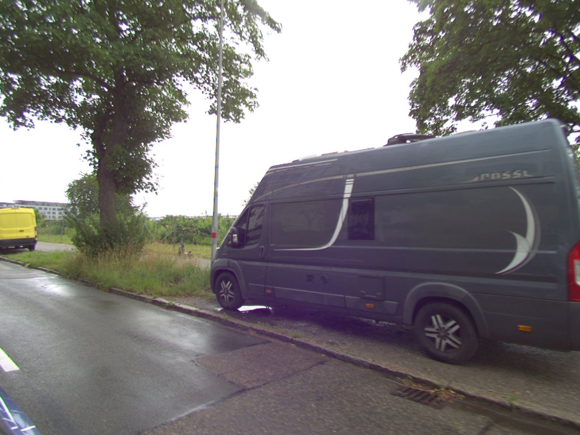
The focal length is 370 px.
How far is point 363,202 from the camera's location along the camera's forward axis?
16.7ft

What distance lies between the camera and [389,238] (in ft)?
15.5

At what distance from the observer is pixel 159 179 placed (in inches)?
544

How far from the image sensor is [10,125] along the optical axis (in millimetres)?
12477

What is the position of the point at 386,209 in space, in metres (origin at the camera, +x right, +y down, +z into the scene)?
(1.26, -0.10, 4.78)

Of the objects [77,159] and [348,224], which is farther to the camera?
[77,159]

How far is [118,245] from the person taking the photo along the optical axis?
37.7 feet

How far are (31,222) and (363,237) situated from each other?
22.6 metres

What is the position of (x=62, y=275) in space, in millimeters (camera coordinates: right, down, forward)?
(-6978, 1726, 11150)

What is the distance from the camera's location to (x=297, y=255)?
5.76m

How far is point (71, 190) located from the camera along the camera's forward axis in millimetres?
65693

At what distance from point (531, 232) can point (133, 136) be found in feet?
40.1

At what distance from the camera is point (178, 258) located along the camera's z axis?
1050cm

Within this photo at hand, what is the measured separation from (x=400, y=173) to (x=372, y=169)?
1.33 ft

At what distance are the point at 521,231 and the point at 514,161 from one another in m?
0.72

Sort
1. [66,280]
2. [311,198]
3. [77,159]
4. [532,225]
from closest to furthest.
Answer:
[532,225] → [311,198] → [66,280] → [77,159]

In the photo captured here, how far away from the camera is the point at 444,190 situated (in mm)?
4340

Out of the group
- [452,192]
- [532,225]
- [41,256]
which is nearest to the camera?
[532,225]

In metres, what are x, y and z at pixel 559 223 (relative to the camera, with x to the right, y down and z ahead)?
(2.63, 0.05, 3.59)

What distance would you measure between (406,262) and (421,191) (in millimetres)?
869

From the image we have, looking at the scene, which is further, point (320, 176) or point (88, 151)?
point (88, 151)

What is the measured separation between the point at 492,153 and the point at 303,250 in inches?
111

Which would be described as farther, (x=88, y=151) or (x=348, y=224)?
(x=88, y=151)
